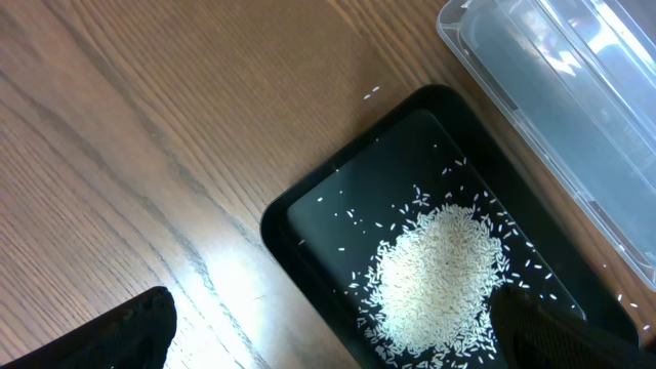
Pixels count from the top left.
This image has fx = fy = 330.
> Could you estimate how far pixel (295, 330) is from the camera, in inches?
11.2
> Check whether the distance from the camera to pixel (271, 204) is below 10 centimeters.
no
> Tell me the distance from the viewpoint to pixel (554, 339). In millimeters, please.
67
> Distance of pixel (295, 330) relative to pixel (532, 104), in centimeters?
28.6
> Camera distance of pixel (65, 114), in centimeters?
28.1
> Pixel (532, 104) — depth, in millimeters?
292
